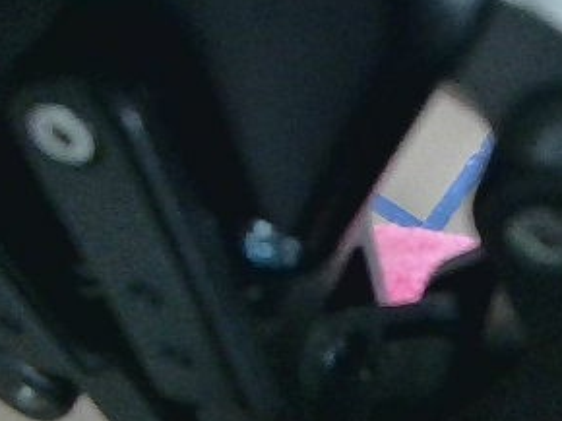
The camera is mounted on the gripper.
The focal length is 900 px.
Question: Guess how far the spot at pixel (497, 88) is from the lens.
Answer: The depth is 7.1 centimeters.

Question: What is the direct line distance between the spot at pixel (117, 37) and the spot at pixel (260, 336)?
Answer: I'd say 4.1 centimeters.

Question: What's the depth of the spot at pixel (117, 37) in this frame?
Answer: Roughly 7.6 centimeters from the viewpoint.

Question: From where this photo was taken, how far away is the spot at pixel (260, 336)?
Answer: Around 10.3 centimeters.

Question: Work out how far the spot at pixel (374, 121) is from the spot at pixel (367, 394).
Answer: I get 5.0 centimeters.

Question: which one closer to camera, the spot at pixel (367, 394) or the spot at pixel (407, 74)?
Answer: The spot at pixel (407, 74) sits closer.

